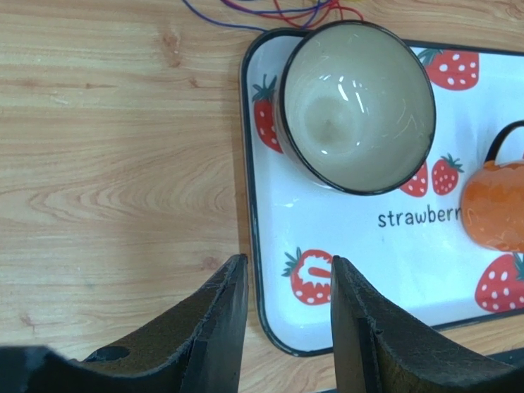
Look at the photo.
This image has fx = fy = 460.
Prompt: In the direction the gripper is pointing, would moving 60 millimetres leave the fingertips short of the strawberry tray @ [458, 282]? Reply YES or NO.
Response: YES

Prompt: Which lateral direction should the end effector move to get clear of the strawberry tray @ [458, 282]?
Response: left

